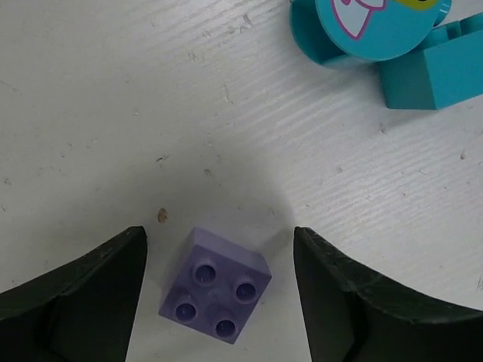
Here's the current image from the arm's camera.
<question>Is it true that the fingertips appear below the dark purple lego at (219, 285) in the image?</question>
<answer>no</answer>
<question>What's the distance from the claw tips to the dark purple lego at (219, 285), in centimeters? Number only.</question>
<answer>2.0</answer>
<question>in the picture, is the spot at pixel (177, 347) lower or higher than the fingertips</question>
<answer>lower</answer>
